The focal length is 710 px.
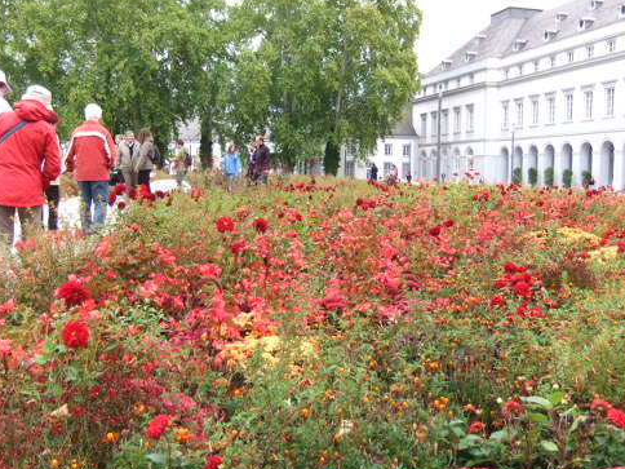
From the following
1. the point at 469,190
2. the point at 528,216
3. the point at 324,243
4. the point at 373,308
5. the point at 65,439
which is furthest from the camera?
the point at 469,190

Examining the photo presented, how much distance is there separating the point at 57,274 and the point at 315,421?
2529 millimetres

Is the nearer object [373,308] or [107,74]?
[373,308]

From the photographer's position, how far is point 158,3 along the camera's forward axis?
40938 mm

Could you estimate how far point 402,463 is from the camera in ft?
9.17

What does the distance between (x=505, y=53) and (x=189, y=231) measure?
242ft

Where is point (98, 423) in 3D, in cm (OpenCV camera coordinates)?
(-81, 72, 272)

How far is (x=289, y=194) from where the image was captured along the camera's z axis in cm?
1031

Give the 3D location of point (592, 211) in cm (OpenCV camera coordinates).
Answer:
(388, -32, 991)

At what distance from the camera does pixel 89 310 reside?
3370 mm

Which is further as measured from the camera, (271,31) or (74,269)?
(271,31)

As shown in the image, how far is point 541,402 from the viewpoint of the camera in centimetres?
288

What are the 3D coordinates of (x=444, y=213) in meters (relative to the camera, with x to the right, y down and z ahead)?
(1.56, -0.24, 8.40)

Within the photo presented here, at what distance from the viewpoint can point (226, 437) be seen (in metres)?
2.67

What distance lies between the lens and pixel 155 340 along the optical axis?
10.8ft

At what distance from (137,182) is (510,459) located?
41.1 ft

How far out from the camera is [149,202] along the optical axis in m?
6.39

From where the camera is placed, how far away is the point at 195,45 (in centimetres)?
4041

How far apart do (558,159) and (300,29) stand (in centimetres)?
3225

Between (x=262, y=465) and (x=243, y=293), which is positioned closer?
(x=262, y=465)

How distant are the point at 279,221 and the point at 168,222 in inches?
71.3

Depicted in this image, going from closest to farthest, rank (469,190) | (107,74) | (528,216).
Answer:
1. (528,216)
2. (469,190)
3. (107,74)

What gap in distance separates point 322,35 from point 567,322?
38.5m
